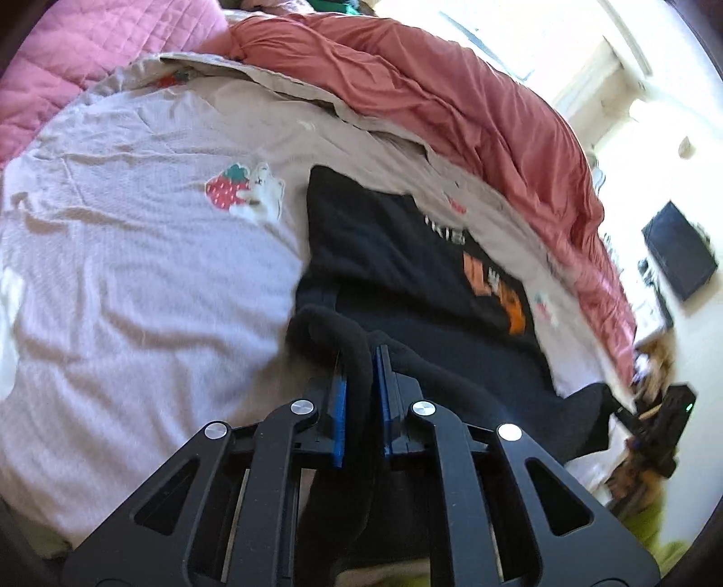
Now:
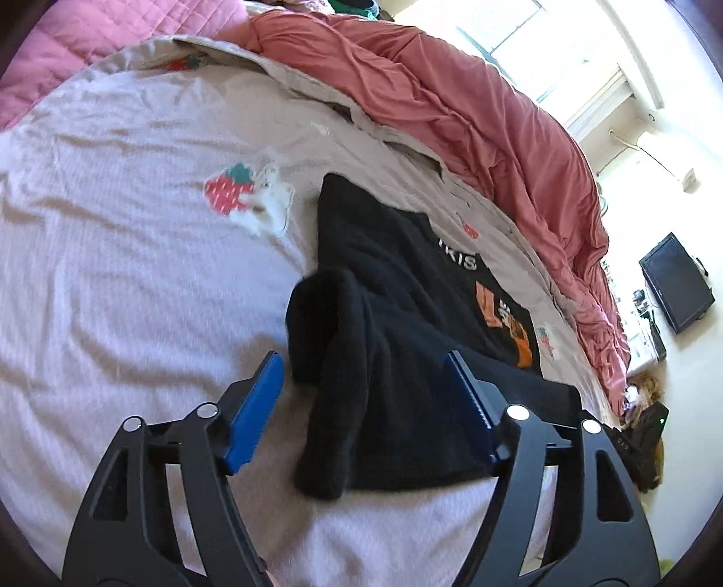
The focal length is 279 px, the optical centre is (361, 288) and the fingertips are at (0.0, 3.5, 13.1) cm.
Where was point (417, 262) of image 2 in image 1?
[401, 237]
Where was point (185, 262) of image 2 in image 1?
[194, 250]
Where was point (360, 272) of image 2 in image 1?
[346, 247]
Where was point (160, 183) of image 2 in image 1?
[166, 188]
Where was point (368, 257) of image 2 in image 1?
[353, 235]
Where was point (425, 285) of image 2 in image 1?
[407, 256]
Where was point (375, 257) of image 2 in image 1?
[359, 234]
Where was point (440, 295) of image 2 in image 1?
[423, 264]
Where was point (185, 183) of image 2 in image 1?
[188, 186]
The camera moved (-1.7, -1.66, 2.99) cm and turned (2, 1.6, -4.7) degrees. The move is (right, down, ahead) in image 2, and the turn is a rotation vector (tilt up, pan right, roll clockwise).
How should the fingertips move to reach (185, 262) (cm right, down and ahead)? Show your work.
In image 1: (194, 250)
Lens distortion: too large to triangulate
Depth ≈ 15.6 cm
Right of the camera ≈ -11.5 cm
Down from the camera ≈ -1.7 cm
From the fingertips = (right, down, depth) - fingertips = (-11.5, -1.7, 15.6) - (0.0, 3.5, 13.1) = (-11.5, -5.2, 2.5) cm
If I closed now, would that point be between the fingertips? no
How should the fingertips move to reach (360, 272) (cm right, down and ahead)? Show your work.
In image 1: (346, 247)
Lens distortion: small
Without the rotation = (346, 247) rotated by (-2, -1.6, 4.7) degrees = (341, 255)
Shift in x = 341 - 360 = -19 px
Pixels from centre = 341 - 361 = -20 px
Depth = (focal length * move right - pixels from centre * move ahead) / shift = (279 * (-1.7) - (-20) * 2.99) / (-19) = (-474.3 - (-59.8)) / (-19) = -414.5 / (-19) = 21.8 cm
Right of the camera = (x - centre x) * depth / focal length = (360 - 361) * 21.8 / 279 = -0.1 cm
Down from the camera = (y - centre y) * depth / focal length = (272 - 288) * 21.8 / 279 = -1.3 cm
From the fingertips = (right, down, depth) - fingertips = (-0.1, -1.3, 21.8) - (0.0, 3.5, 13.1) = (-0.1, -4.8, 8.7) cm
If I closed now, would that point be between the fingertips? no
